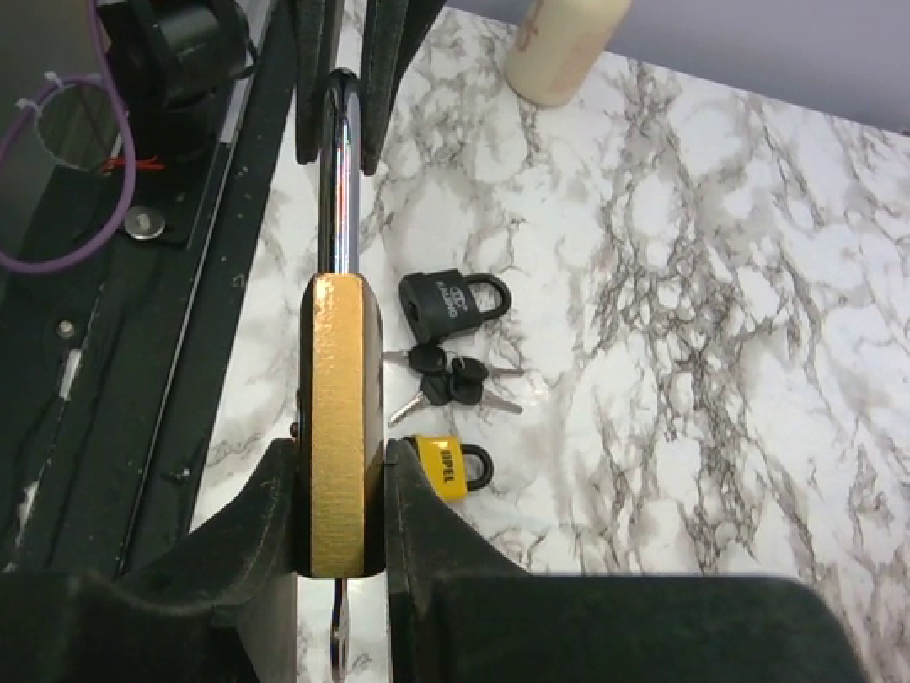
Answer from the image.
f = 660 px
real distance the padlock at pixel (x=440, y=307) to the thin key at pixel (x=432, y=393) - 65mm
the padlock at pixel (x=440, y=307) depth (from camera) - 502mm
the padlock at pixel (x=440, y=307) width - 51mm
